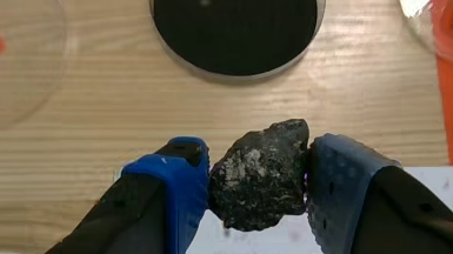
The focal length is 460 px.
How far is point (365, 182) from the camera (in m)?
0.104
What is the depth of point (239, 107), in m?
0.232
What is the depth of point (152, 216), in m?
0.105
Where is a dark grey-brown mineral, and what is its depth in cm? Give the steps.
Pixel: (255, 186)
Opposite edges: (258, 132), (258, 229)
Apparent size = 229 - 132 = 97 px
Physical size ≈ 2.8 cm
Distance = focal length * physical size / apparent size = 460 * 2.8 / 97 = 13.3 cm
